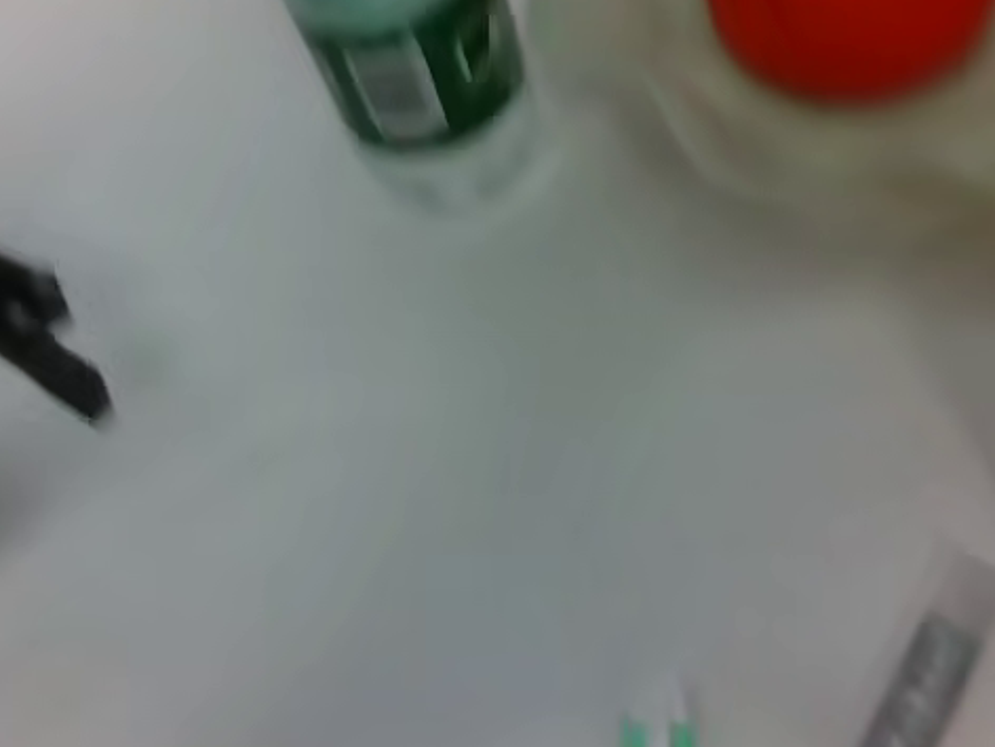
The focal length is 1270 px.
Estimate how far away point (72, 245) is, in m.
0.408
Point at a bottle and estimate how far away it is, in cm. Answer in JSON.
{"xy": [403, 28], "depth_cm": 32.8}
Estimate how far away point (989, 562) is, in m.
0.298
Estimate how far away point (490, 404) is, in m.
0.347
